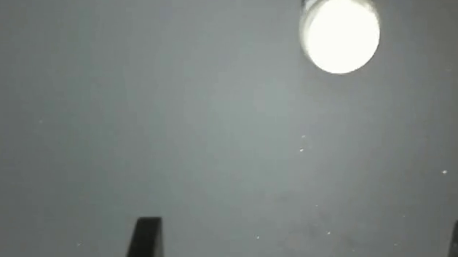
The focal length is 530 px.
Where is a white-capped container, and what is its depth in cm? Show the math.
Position in the image: (341, 31)
Opposite edges: (299, 27), (379, 27)
Span in pixels = 379 - 299 = 80 px
Physical span: about 4.8 cm
Distance = focal length * physical span / span in pixels = 530 * 4.8 / 80 = 31.8 cm
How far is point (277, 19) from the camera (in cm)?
42.2
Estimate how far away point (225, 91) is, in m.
0.452
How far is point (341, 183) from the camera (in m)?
0.471
